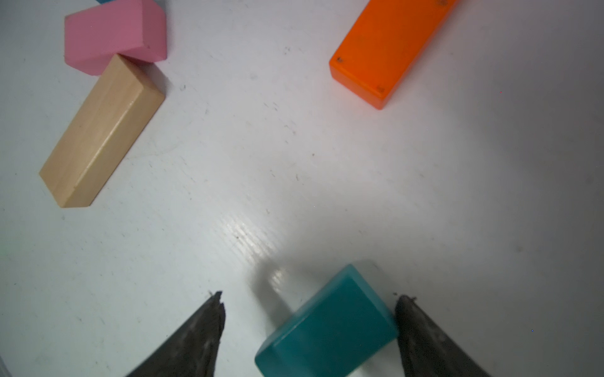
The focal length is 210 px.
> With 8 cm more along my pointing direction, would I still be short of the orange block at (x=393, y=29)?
no
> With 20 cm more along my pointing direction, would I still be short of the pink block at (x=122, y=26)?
no
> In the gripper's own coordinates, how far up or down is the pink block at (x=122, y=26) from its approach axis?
10.9 cm up
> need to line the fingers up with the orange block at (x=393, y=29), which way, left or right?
right
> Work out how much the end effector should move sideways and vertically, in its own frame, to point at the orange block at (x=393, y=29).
3.0 cm right, then 10.3 cm up
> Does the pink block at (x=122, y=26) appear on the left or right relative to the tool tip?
left
